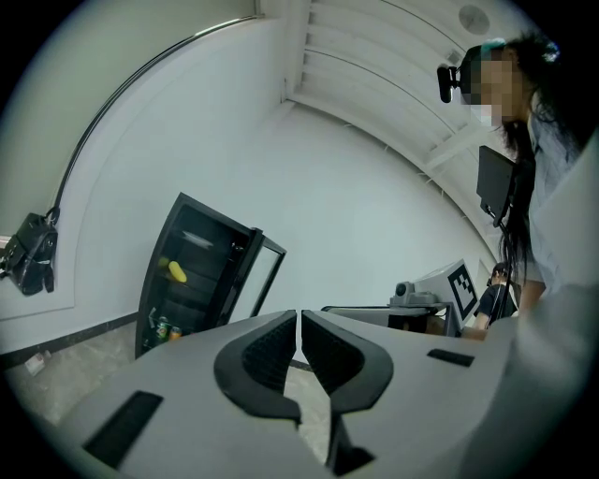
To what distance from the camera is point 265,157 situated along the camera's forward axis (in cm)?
127.8

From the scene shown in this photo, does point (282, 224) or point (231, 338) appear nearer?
point (231, 338)

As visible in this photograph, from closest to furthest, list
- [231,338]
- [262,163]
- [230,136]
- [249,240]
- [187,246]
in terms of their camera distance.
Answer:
[231,338], [249,240], [187,246], [230,136], [262,163]

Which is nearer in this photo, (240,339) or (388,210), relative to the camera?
(240,339)

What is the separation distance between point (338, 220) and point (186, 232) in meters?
1.161

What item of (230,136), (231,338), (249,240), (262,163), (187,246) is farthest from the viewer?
(262,163)

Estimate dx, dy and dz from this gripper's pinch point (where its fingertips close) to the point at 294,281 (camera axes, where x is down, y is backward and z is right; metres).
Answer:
(0.315, -1.090, -0.059)

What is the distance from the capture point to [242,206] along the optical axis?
121.0 centimetres

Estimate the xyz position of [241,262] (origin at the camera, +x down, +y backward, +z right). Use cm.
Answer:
(10.1, -58.0, -25.6)

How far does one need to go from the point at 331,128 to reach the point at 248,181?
3.850 feet

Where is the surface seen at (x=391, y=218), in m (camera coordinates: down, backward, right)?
(-0.220, -1.346, 0.974)

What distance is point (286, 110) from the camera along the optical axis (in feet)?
4.508

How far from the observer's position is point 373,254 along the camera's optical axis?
1282 mm

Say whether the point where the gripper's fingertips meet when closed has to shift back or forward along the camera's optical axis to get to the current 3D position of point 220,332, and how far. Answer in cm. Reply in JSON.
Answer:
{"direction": "back", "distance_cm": 3.9}

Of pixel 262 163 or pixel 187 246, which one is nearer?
pixel 187 246

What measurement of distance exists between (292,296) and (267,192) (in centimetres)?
96.5

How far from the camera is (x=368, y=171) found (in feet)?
4.537

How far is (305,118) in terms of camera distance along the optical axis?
1.401 metres

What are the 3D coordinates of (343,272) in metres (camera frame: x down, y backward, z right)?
(0.308, -1.238, 0.390)

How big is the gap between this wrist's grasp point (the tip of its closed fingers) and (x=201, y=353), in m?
0.083

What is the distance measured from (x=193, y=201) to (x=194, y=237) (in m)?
0.222

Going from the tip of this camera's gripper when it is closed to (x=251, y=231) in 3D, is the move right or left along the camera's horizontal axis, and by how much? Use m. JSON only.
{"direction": "left", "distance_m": 0.226}

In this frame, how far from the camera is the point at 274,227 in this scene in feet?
4.024

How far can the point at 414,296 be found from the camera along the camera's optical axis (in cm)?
13.7

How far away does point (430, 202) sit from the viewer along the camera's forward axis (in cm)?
144.1

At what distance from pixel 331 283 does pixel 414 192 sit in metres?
1.509

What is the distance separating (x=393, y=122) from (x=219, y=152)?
75.18 inches
